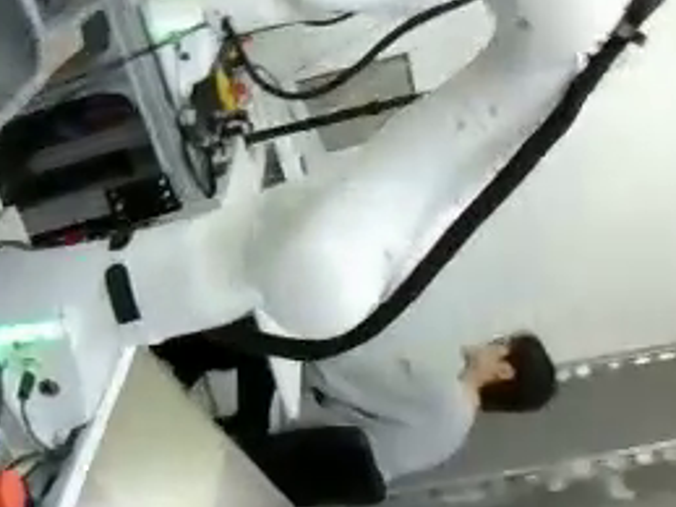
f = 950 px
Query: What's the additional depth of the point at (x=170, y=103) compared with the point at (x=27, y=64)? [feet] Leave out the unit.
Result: 5.0
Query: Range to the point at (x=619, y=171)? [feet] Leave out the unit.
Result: 12.1
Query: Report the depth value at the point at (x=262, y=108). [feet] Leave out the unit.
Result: 8.9
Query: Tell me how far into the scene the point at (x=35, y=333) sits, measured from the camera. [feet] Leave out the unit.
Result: 2.9
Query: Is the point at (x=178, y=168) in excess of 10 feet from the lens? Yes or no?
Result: No.
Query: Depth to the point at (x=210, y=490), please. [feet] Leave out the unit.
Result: 3.9
